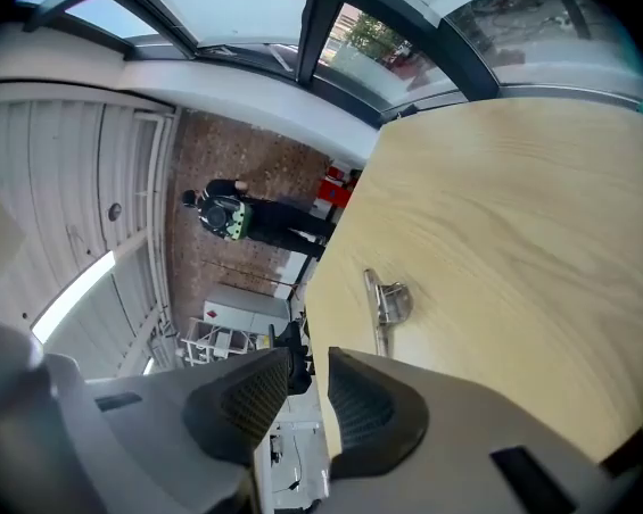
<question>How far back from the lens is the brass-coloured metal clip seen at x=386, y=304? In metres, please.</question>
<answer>0.24</answer>
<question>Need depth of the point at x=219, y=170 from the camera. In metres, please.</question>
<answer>2.12</answer>
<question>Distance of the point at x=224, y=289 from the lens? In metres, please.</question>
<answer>2.94</answer>
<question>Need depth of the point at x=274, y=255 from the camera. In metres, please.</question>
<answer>2.95</answer>
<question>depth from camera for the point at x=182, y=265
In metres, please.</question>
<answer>2.69</answer>
